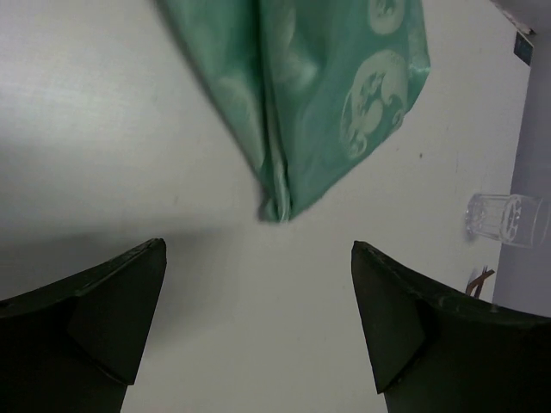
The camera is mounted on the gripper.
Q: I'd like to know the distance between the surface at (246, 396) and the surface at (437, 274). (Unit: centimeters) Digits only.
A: 34.2
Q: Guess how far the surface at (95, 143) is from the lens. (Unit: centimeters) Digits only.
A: 17.0
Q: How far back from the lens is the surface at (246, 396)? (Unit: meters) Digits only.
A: 0.268
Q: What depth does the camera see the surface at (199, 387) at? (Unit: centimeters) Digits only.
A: 23.7
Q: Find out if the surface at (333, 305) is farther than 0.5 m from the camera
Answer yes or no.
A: no
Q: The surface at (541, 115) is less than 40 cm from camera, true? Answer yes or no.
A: no
